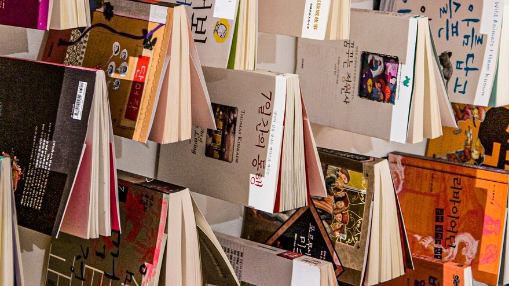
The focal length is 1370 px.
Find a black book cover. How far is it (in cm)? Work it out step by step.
Position in the image: (35, 131)
Edges: (22, 58), (48, 233)
Apparent size = √((48 - 22)² + (233 - 58)²) = 177 px
True size ≈ 17.8 cm
Depth = focal length · true size / apparent size = 1370 · 17.8 / 177 = 137.8 cm
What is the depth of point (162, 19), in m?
1.38
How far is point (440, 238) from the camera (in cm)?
184.9
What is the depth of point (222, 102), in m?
1.51
